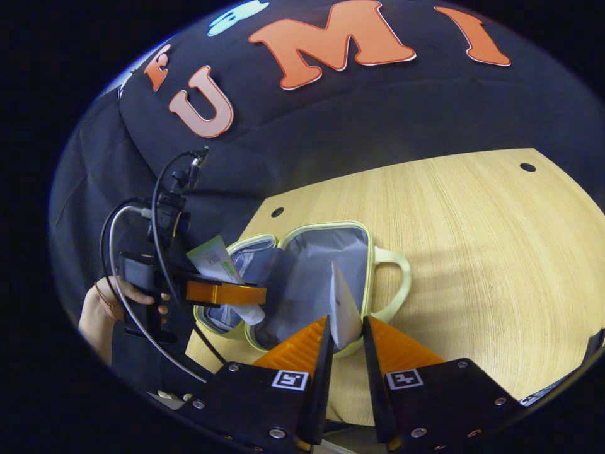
Prompt: Distance of pixel (485, 110) from the lens? Answer in mm. Digits only.
Response: 302

Prompt: Find the difference in distance from the camera, pixel (239, 197) versus pixel (430, 311). Answer in mm. Digits only.
Response: 640

Prompt: Distance of pixel (497, 214) from the lens? Answer in mm. Digits only.
Response: 284

Prompt: Less than 80 mm between the lens and pixel (483, 354)? Yes or no?
Response: no

Prompt: What's the distance to pixel (490, 222) from the camera position? Answer in mm. Digits only.
Response: 285

Prompt: How far is pixel (490, 222) located from pixel (497, 214)? Answer in mm. Digits only.
Response: 37

Prompt: For this image, determine the depth of pixel (418, 373). Answer in mm. Digits only.
Response: 54

